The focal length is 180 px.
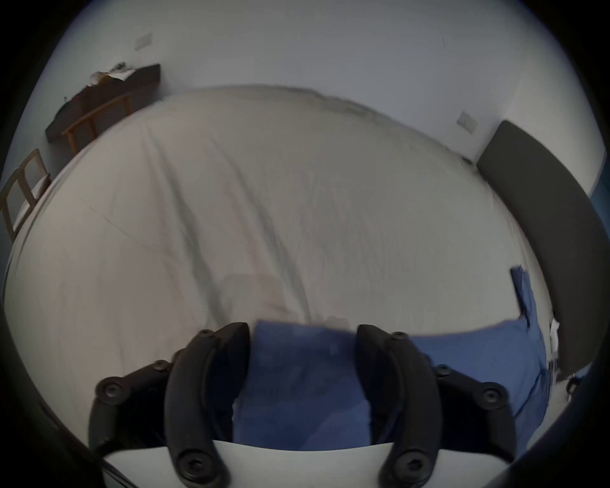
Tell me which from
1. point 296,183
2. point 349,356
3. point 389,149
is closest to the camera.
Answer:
point 349,356

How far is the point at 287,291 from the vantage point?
13.4cm

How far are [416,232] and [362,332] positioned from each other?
16.9 centimetres

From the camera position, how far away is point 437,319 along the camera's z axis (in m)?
0.140

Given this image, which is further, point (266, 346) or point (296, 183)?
point (296, 183)

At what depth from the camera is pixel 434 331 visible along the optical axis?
13.2 cm

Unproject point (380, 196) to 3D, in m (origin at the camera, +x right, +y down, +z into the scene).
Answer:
(0.107, -0.069, 0.239)

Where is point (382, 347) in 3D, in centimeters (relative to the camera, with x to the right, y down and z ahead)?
(3.9, 5.2, 7.8)

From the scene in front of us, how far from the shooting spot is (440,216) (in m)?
0.254

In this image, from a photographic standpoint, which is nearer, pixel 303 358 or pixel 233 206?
pixel 303 358

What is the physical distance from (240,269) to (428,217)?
0.272m

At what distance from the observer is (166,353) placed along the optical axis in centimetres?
8.6

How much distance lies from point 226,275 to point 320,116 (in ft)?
1.725

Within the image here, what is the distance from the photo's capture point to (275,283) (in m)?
0.136

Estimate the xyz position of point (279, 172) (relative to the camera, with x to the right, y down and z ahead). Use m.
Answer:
(-0.034, -0.094, 0.224)

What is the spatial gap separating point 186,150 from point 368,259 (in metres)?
0.316

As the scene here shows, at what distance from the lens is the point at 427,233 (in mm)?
215

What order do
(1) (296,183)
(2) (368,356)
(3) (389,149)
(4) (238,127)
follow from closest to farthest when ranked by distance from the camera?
(2) (368,356) < (1) (296,183) < (4) (238,127) < (3) (389,149)

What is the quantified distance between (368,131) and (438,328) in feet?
1.747

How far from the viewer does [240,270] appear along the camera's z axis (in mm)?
136

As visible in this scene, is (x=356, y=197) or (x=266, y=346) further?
(x=356, y=197)

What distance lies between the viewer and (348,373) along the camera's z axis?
103 mm

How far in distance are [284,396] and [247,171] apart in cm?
23.9
